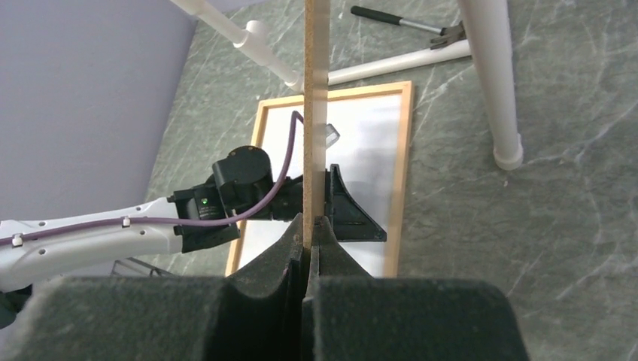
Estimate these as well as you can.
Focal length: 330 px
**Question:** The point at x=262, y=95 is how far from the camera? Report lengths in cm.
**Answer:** Roughly 74.6 cm.

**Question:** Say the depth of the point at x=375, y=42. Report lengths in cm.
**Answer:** Roughly 62.7 cm.

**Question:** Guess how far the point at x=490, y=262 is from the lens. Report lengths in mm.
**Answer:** Roughly 444 mm.

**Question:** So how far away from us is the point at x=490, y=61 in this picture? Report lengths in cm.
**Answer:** Roughly 24.0 cm.

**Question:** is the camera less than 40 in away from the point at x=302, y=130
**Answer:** Yes.

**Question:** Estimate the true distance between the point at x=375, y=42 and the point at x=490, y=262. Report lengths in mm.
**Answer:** Roughly 439 mm.

